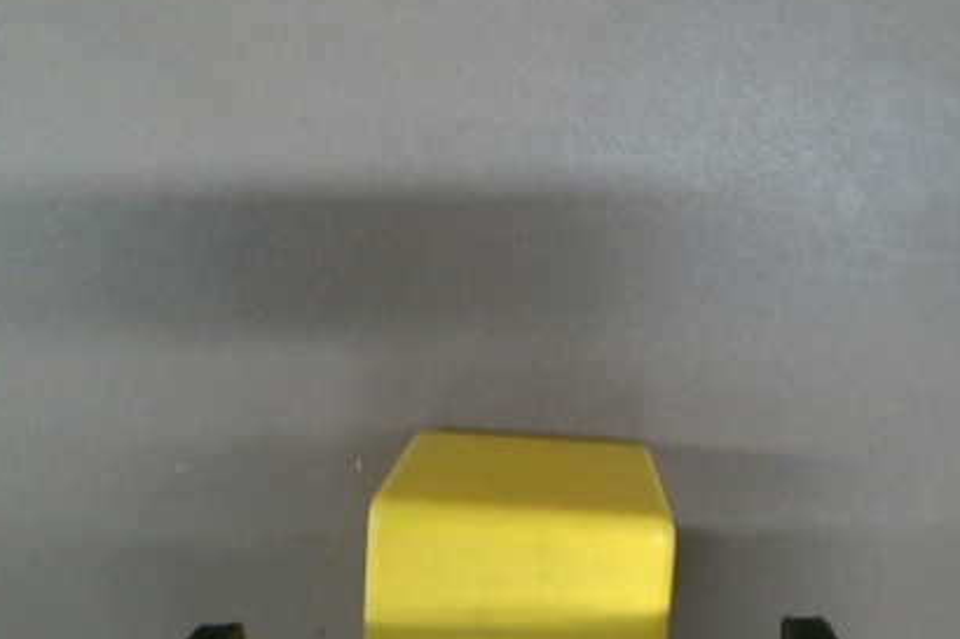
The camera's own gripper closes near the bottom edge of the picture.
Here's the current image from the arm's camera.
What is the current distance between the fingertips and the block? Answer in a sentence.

The straight-line distance between the gripper tips and the block is 18mm.

